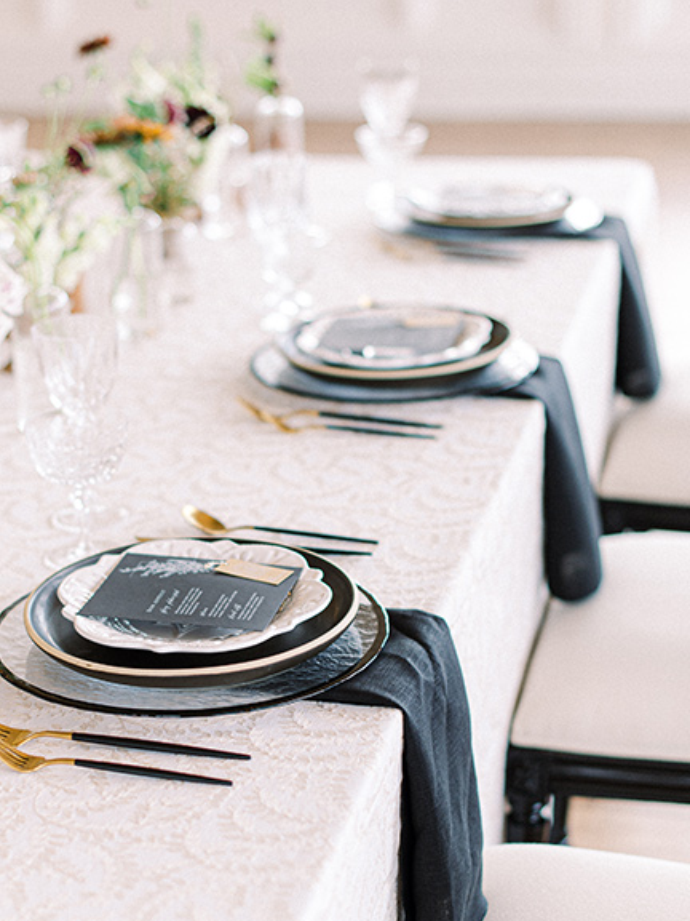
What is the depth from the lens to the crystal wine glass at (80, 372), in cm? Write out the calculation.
Edge pixels: (72, 313), (72, 417)
Real size across the view ≈ 10.2 cm
Size in pixels = 417 - 313 = 104 px
Focal length ≈ 1360 px
Distance from the camera = focal length * real size / size in pixels = 1360 * 10.2 / 104 = 133.4 cm
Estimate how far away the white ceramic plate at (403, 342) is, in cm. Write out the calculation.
Edge pixels: (290, 339), (490, 339)
Real size across the view ≈ 25.9 cm
Size in pixels = 490 - 290 = 200 px
Distance from the camera = focal length * real size / size in pixels = 1360 * 25.9 / 200 = 176.1 cm
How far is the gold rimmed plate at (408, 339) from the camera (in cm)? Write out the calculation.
Edge pixels: (277, 342), (507, 342)
Real size across the view ≈ 29.4 cm
Size in pixels = 507 - 277 = 230 px
Distance from the camera = focal length * real size / size in pixels = 1360 * 29.4 / 230 = 173.8 cm
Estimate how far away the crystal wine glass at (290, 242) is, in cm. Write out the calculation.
Edge pixels: (260, 152), (285, 331)
Real size across the view ≈ 27.7 cm
Size in pixels = sqrt((285 - 260)^2 + (331 - 152)^2) = 181 px
Distance from the camera = focal length * real size / size in pixels = 1360 * 27.7 / 181 = 208.1 cm
